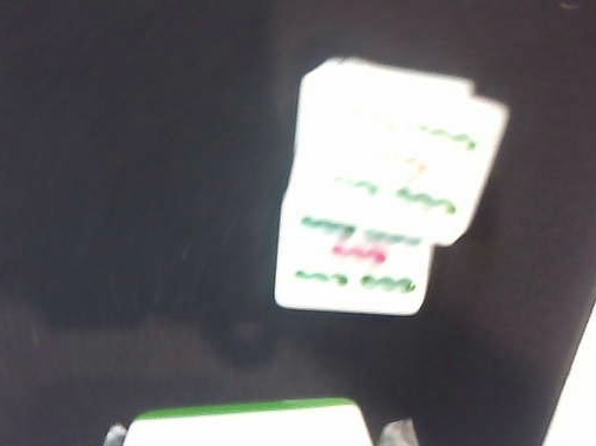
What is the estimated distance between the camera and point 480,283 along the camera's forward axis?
18.5 cm

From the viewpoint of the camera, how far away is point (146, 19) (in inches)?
6.71

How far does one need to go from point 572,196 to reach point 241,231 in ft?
0.37

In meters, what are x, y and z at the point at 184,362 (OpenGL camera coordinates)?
(-0.040, -0.050, -0.189)

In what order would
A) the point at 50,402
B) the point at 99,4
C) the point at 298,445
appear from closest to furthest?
the point at 298,445 < the point at 99,4 < the point at 50,402

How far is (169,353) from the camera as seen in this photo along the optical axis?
0.19 meters

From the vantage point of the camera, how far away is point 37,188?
0.18m

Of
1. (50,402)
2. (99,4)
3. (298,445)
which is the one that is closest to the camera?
(298,445)

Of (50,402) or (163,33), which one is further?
(50,402)

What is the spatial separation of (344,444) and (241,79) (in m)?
0.12

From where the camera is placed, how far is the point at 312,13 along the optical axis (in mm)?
168

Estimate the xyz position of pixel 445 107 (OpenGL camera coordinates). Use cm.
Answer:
(3.7, 2.9, -13.4)

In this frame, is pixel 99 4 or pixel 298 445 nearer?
pixel 298 445

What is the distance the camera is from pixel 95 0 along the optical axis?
169 millimetres

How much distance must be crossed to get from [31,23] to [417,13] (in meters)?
0.12

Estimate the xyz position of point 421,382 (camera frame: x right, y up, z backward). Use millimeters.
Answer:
(45, -58, -192)

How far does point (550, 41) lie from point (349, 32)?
2.51 inches

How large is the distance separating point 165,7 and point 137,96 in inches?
1.12

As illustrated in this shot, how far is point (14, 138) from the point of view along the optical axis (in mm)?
176

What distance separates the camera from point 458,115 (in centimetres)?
13.5

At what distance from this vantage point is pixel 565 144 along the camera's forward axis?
178 millimetres

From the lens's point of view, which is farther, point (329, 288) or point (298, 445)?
point (329, 288)

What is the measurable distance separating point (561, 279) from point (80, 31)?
17.8 centimetres
